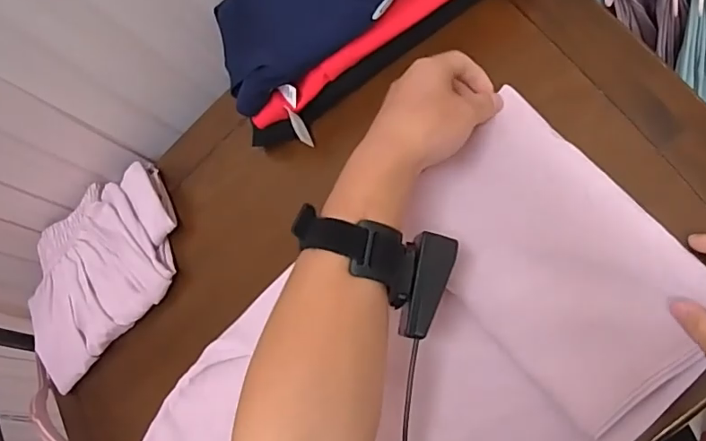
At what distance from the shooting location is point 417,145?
344 millimetres

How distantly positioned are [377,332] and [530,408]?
0.428 feet

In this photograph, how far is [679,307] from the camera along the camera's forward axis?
317 millimetres

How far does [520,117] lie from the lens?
0.413 metres

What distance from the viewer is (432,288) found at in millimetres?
348

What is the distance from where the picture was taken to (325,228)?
32.9cm

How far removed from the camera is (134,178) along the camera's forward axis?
60.2 centimetres

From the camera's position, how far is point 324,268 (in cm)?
31.3

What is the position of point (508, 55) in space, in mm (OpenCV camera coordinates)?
(132, -149, 466)

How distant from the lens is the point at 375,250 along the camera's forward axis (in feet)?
1.048

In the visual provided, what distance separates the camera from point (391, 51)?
0.493m

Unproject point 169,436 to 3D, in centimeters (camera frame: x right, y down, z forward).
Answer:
(-19.4, 20.2, 50.0)

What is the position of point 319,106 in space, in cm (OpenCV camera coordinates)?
(-3.4, -10.5, 51.4)
